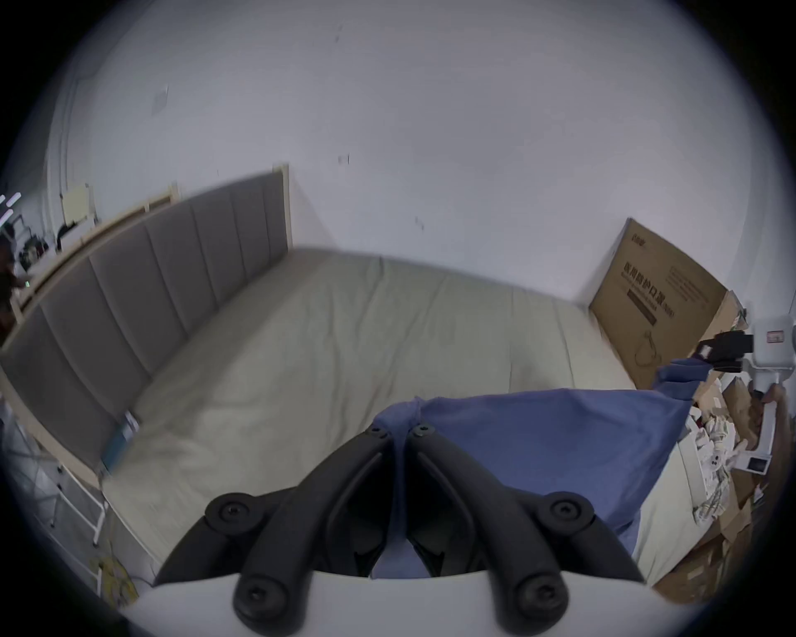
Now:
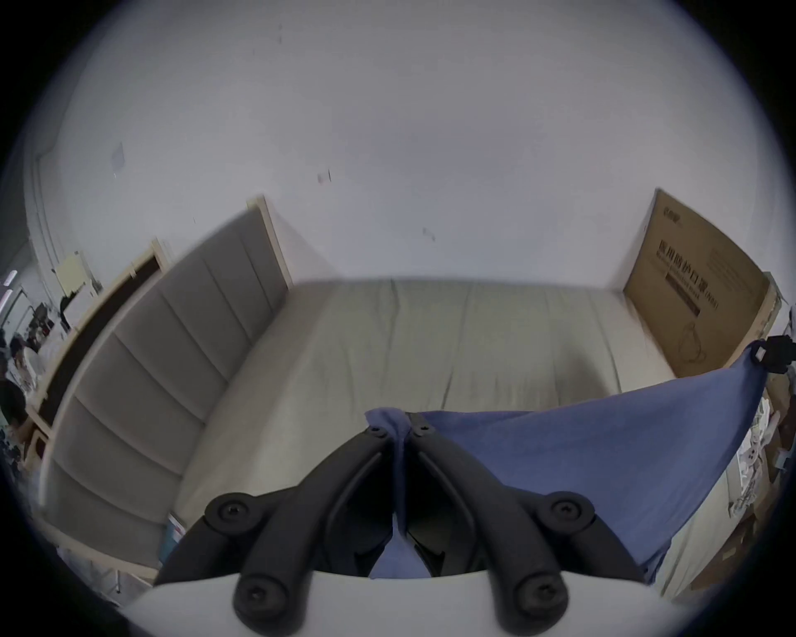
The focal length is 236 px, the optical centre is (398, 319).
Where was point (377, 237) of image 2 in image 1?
[375, 218]
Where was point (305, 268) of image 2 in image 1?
[306, 235]
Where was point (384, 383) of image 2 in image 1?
[360, 324]
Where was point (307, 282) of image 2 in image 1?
[305, 247]
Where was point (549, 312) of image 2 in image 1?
[513, 304]
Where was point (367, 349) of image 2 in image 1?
[349, 299]
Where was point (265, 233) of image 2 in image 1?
[282, 195]
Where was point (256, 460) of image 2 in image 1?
[229, 369]
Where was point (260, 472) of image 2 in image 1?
[230, 379]
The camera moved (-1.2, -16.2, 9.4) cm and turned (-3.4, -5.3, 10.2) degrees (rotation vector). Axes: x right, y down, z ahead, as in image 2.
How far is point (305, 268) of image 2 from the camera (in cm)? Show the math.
Same point in image 1: (306, 235)
Lens distortion: too large to triangulate
Depth by eye ≈ 89.8 cm
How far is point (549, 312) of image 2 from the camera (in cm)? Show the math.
Same point in image 1: (513, 304)
Lens distortion: too large to triangulate
Depth by eye ≈ 67.3 cm
